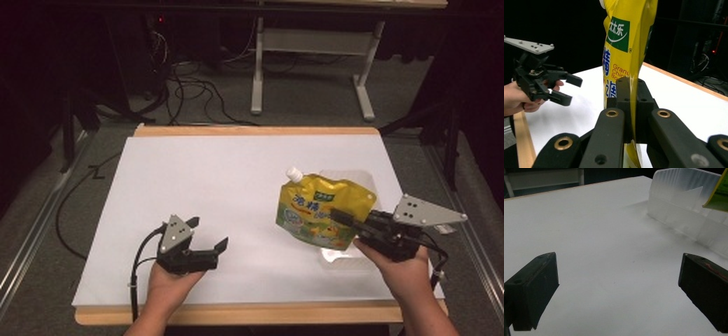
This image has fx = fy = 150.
Tell me by how much point (600,212) is farther from the camera than point (651,236). In centimetres, please.
about 5.1 cm
how far is the container seen at (693,213) from point (654,312) in real life
In centimetres, please.
about 19.6 cm
depth from camera for point (631,289)
In centimetres, please.
about 20.9 cm
Please determine how far apart point (631,289) and point (640,213) are. In centimetres, please.
about 22.3 cm
Say the depth of the container seen at (693,213). In centimetres, please.
about 28.6 cm
How far off is point (654,312) from whoever took this picture? In centimetres, please.
about 18.9 cm
